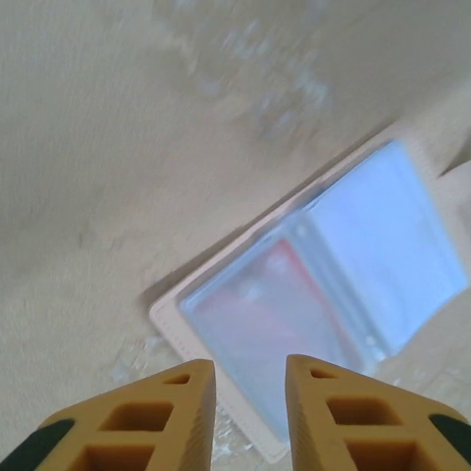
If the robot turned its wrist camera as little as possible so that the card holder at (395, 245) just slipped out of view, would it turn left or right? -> left
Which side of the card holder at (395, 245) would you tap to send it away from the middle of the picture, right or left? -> left
